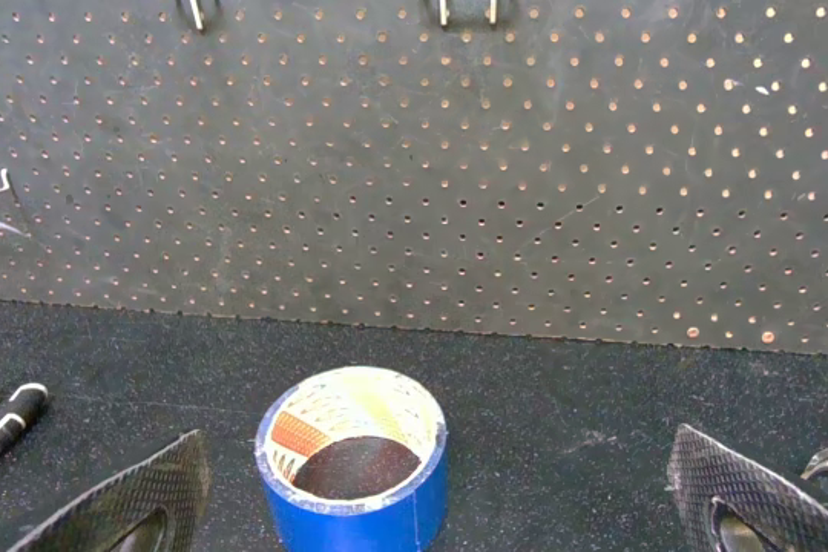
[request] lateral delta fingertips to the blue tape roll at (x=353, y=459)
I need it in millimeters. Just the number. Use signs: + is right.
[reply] -51
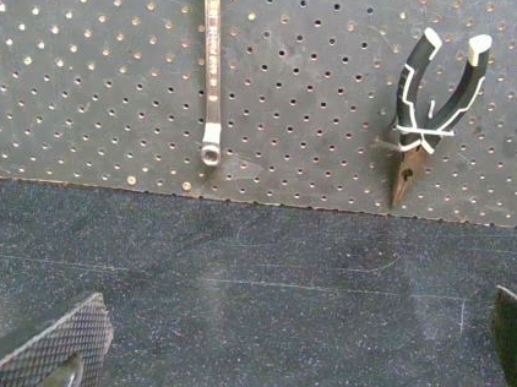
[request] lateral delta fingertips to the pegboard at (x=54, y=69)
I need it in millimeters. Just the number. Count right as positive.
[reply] -211
